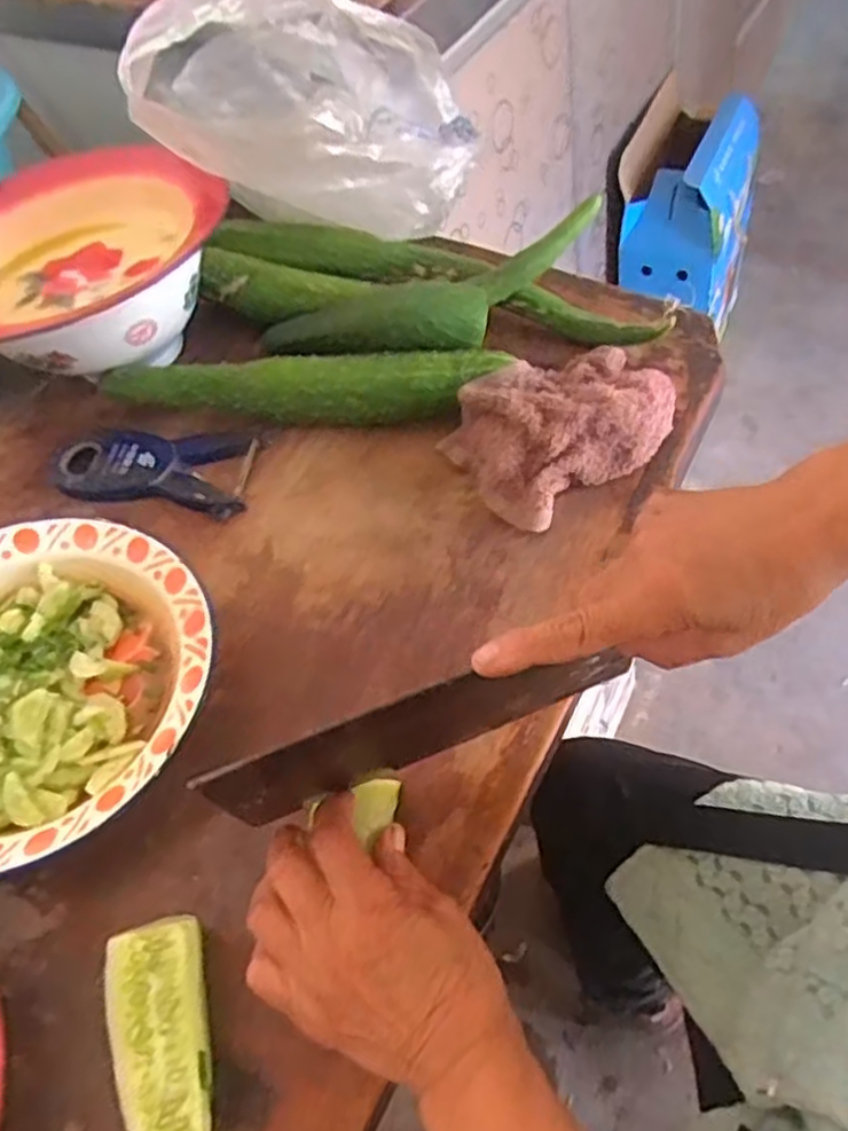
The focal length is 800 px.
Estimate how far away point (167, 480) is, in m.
0.555
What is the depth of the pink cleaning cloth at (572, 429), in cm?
54.6
